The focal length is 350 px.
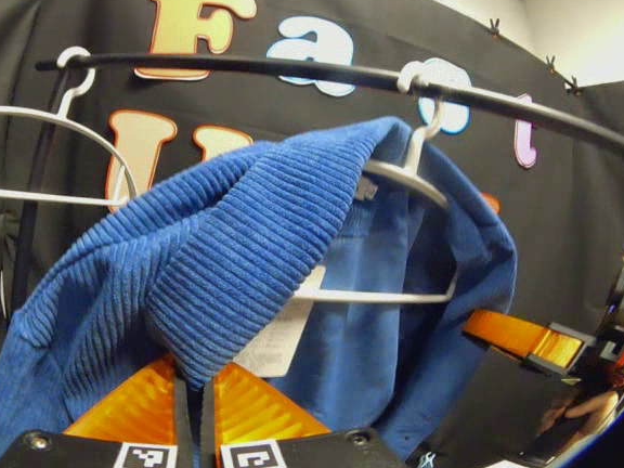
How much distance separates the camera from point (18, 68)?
1.630ft

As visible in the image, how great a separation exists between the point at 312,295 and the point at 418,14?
1.029m

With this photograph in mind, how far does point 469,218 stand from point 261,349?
191 millimetres

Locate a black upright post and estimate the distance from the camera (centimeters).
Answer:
(24, 251), 26.1 centimeters

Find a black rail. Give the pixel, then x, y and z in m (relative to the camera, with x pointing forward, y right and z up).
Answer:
(327, 74), at (0.240, 0.020, 0.135)

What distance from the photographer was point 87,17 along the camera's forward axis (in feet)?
1.762

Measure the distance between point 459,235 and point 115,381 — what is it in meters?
0.265

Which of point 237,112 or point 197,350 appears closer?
point 197,350

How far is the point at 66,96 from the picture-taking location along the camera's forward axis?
258 mm

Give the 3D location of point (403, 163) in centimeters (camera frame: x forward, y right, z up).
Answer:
(24.1, 6.9, 5.4)

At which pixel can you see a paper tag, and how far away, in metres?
(276, 345), 0.219 metres

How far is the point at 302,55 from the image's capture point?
710mm

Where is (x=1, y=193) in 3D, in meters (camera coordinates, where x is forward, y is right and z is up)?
(0.217, -0.274, 0.034)

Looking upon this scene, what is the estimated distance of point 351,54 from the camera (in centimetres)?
74.8

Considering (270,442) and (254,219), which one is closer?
(270,442)

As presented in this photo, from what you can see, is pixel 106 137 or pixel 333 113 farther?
pixel 333 113

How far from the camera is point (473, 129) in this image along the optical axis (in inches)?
34.95

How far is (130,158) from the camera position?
615mm

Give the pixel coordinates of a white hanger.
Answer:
(372, 295)

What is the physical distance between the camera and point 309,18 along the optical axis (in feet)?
2.325

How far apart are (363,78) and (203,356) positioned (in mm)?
231

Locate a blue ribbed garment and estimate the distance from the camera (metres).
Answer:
(218, 258), 0.131 metres
